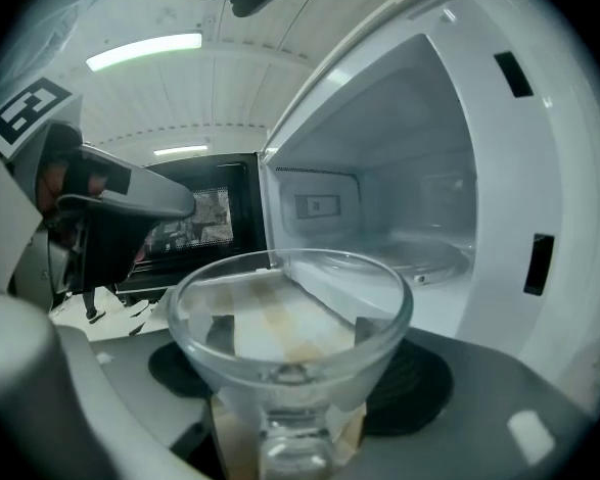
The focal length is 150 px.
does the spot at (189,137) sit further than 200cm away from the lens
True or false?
true
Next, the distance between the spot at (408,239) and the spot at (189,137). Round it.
400cm
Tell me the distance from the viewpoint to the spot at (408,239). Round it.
30cm
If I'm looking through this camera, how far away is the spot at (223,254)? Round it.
28cm
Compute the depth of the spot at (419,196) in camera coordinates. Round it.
27cm
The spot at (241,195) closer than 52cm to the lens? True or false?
true
